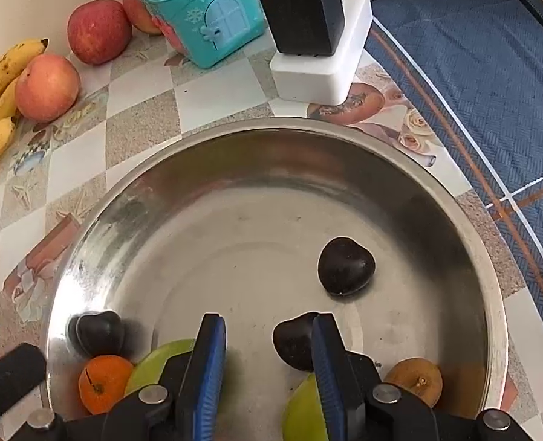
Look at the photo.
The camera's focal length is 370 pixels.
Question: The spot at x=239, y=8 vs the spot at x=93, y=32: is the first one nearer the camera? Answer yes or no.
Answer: yes

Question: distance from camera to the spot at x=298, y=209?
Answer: The camera depth at the spot at x=298, y=209 is 20.6 cm.

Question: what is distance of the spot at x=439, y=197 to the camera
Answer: Measured from the camera, the spot at x=439, y=197 is 15.3 cm away.

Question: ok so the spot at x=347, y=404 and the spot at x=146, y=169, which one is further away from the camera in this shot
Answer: Of the spot at x=347, y=404 and the spot at x=146, y=169, the more distant from the viewpoint is the spot at x=146, y=169.

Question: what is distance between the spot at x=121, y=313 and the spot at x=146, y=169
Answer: distance from the spot at x=121, y=313 to the spot at x=146, y=169 is roughly 8.8 cm

